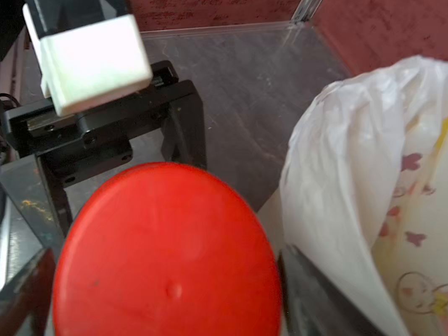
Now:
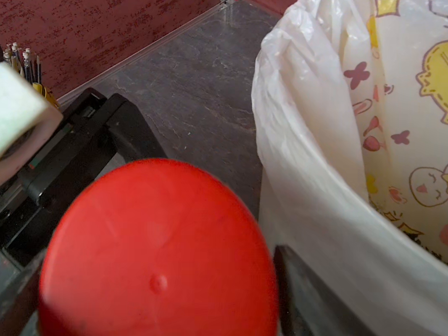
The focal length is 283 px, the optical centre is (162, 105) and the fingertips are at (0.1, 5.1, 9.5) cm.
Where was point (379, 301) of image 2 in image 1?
out of view
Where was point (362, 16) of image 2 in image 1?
[443, 111]
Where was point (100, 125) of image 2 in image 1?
[164, 101]
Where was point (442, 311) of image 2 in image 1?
out of view
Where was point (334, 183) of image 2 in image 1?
[360, 252]
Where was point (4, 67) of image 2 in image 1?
[130, 20]
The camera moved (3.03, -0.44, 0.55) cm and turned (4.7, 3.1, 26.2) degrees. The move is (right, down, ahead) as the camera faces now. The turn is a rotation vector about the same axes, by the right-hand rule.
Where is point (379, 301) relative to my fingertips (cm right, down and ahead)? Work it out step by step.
Match in image 1: out of view, so can't triangulate
Estimated depth ≈ 15.3 cm
Right of the camera ≈ 11.7 cm
Down from the camera ≈ 9.9 cm
From the fingertips = (right, down, depth) − fingertips = (11.7, 9.9, 15.3) − (0.1, 5.1, 9.5) = (11.6, 4.8, 5.8) cm
Between the fingers? no
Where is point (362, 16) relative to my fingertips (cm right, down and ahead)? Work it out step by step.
Match in image 1: (443, 111)
Lens distortion: small
With the camera's turn undone = (443, 111) rotated by (-4.7, -3.1, -26.2) degrees = (392, 18)
Disparity in x = 392 − 362 = 30 px
Pixels from centre = 392 − 162 = 230 px
Depth = (focal length × move right − pixels from centre × move ahead) ÷ disparity = (283 × 3.03 − 230 × 0.55) ÷ 30 = (857.49 − 126.5) ÷ 30 = 730.99 ÷ 30 = 24.4 cm
Right of the camera ≈ 17.3 cm
Down from the camera ≈ -7.1 cm
From the fingertips = (right, down, depth) − fingertips = (17.3, -7.1, 24.4) − (0.1, 5.1, 9.5) = (17.2, -12.2, 14.9) cm
Between the fingers? no
